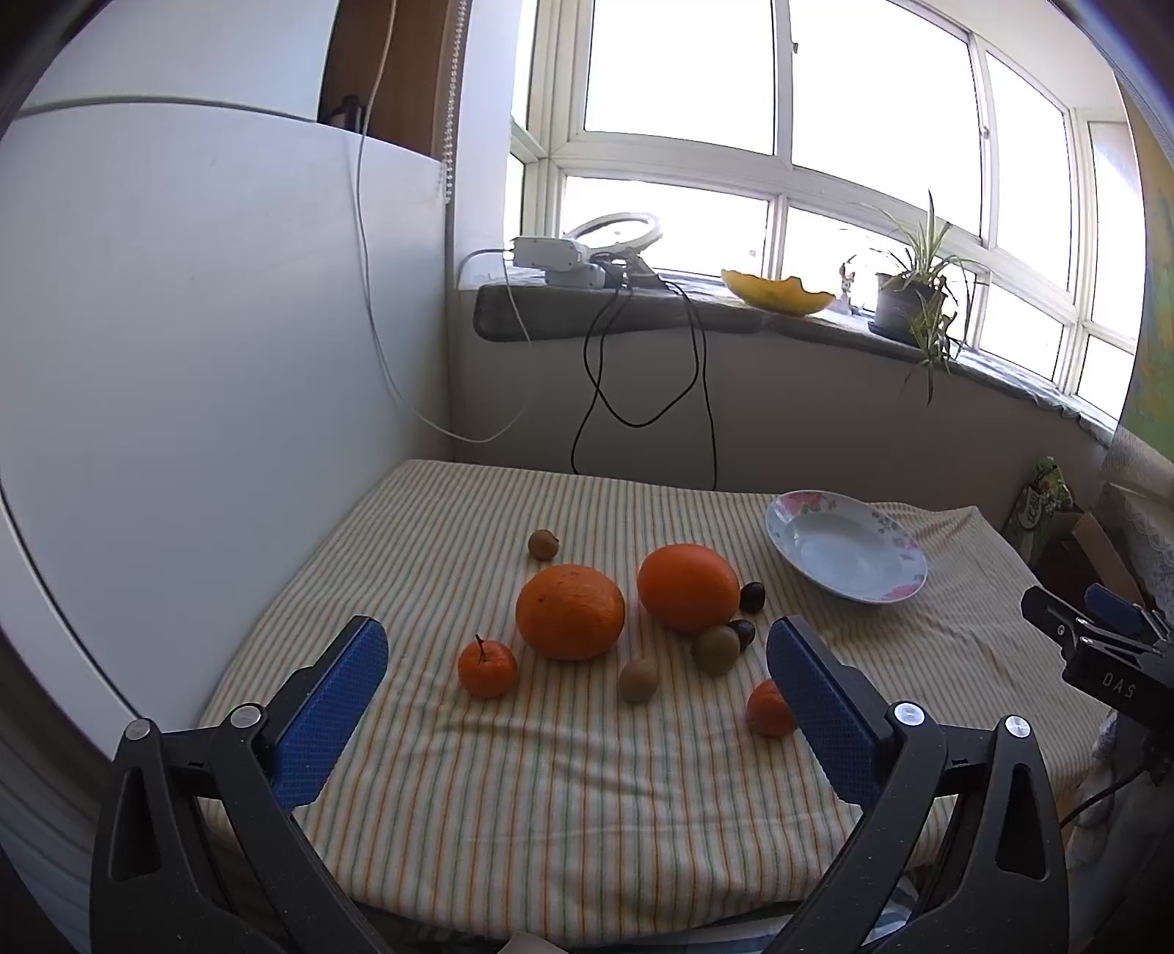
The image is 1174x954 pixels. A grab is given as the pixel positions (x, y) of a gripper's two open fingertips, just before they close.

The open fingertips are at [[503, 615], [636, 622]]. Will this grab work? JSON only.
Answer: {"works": true}

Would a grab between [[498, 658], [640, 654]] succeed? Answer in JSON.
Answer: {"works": false, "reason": "slips"}

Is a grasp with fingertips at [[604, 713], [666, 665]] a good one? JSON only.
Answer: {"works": true}

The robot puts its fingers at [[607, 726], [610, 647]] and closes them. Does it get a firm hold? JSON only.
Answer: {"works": false, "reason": "slips"}

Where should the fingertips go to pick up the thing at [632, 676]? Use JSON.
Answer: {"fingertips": [[602, 707], [668, 669]]}

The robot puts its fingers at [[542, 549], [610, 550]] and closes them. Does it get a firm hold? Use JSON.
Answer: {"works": false, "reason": "finger_hits_object"}

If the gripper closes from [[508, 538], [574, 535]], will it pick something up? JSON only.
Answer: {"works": false, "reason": "slips"}

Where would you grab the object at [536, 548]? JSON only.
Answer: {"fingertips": [[508, 549], [576, 547]]}

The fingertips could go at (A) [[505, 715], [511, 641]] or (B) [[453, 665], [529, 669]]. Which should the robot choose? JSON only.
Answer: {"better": "B", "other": "blocked"}

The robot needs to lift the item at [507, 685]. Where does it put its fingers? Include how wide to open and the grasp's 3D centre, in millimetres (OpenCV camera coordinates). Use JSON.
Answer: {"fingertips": [[458, 643], [526, 710]], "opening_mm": 71, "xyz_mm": [-56, 118, 264]}

